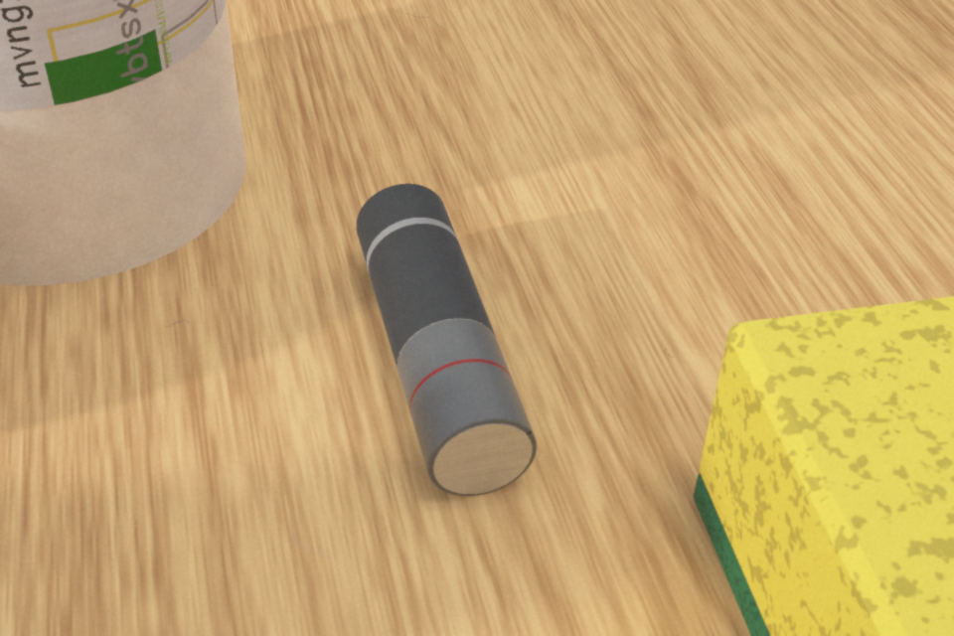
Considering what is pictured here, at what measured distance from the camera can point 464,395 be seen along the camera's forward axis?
0.197 meters

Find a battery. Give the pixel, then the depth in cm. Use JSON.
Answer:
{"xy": [443, 345], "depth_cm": 20.6}

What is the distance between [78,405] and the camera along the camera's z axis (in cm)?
21.8

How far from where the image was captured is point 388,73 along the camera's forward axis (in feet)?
0.998

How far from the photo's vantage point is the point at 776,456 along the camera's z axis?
0.167 metres

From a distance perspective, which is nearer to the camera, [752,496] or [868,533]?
[868,533]

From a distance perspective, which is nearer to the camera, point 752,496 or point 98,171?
point 752,496

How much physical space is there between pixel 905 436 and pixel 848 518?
0.058 ft

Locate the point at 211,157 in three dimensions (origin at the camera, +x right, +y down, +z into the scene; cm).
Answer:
(-5.4, -3.3, 24.9)

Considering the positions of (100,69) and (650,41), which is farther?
(650,41)

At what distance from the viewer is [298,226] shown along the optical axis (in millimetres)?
258

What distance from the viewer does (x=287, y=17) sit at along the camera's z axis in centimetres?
32.4

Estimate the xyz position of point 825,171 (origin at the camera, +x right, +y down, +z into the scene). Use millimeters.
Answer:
(78, -33, 277)

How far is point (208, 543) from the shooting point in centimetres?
19.7

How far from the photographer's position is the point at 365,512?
0.663ft

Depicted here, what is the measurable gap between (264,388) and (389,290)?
29 mm

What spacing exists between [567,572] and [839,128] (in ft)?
0.481

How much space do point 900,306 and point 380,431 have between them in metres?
0.089
